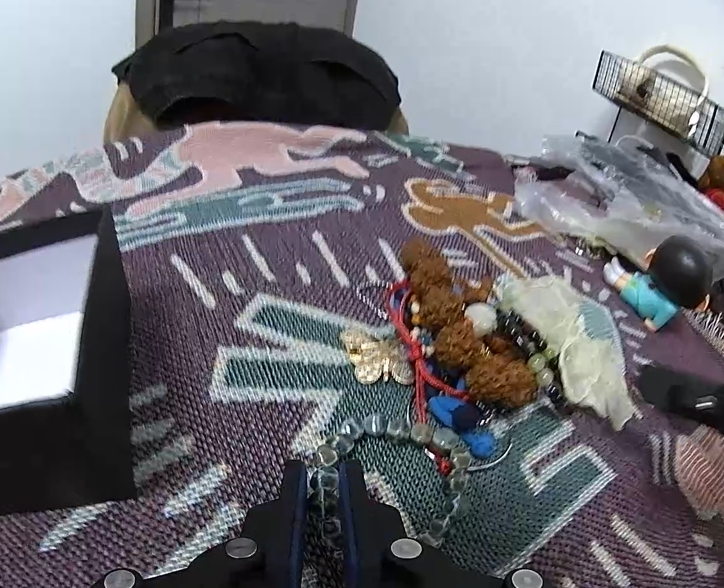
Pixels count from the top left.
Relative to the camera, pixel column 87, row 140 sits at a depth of 121.2 centimetres.
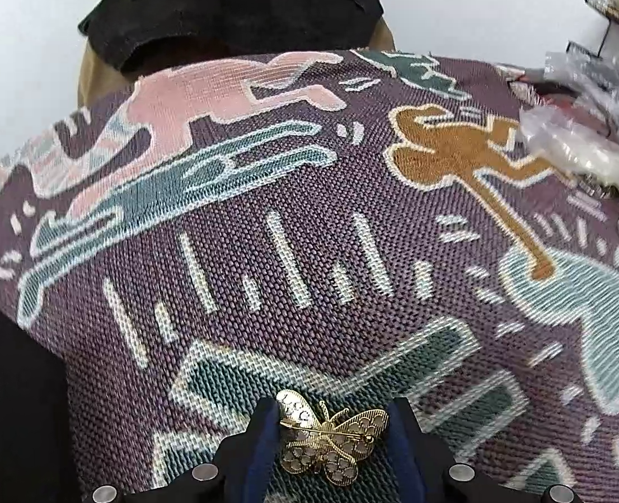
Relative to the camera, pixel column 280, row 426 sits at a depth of 11.5 centimetres.
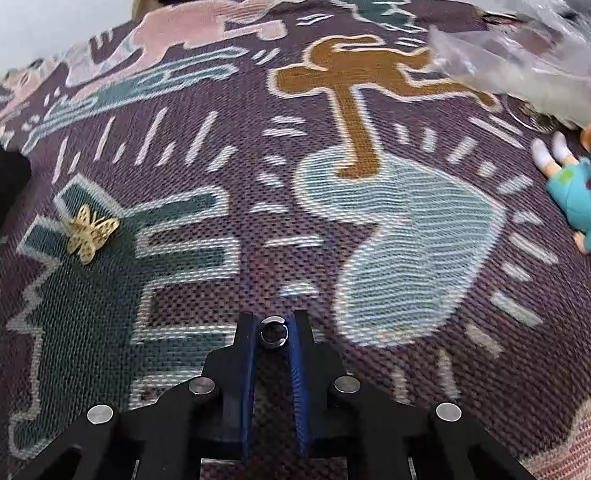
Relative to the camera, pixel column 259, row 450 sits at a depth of 10.1 centimetres.
